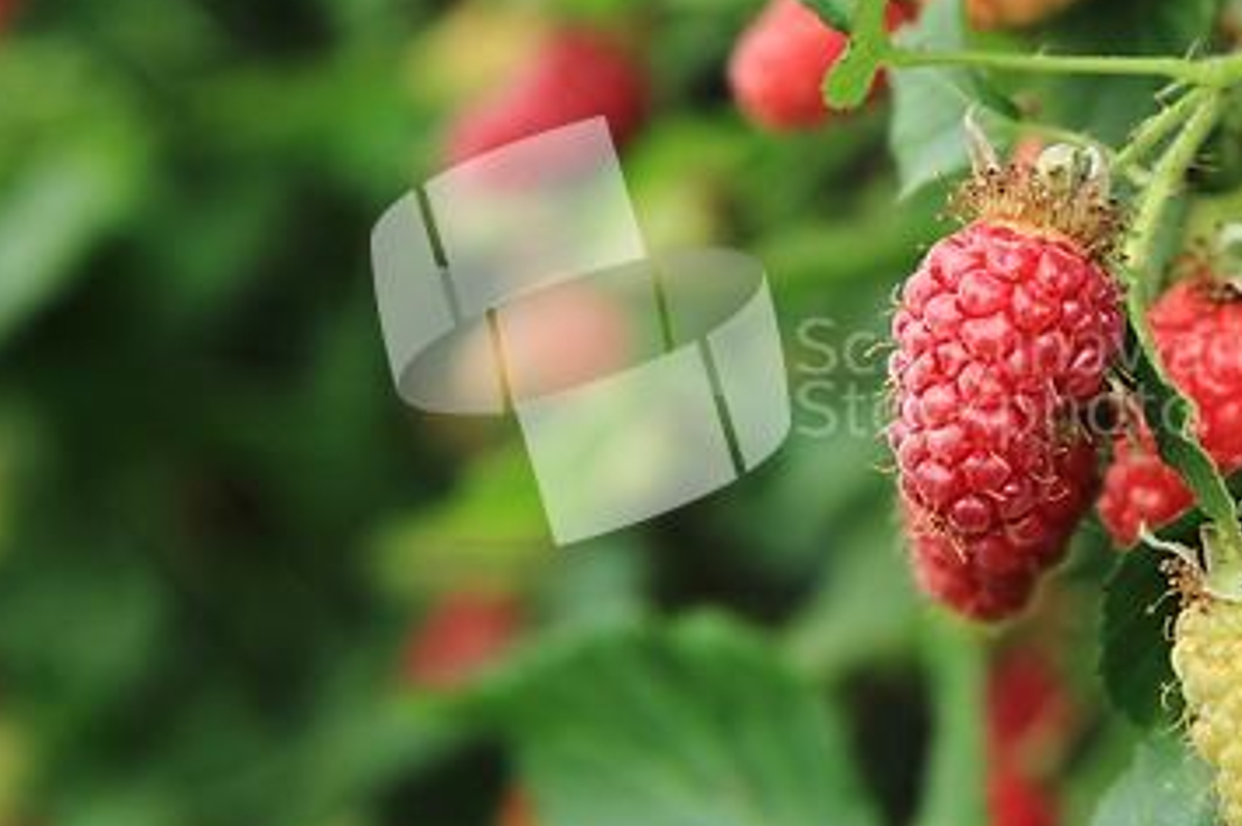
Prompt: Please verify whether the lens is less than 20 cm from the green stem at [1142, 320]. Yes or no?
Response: no

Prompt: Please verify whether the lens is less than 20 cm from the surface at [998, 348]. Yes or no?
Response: no

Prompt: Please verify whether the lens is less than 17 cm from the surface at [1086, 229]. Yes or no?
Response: no

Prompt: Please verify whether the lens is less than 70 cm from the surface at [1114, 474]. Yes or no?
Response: yes

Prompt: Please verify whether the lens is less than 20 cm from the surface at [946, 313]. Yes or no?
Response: no

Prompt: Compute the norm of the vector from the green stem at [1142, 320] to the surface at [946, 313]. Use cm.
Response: The 3D distance between the green stem at [1142, 320] and the surface at [946, 313] comes to 2.0 cm.

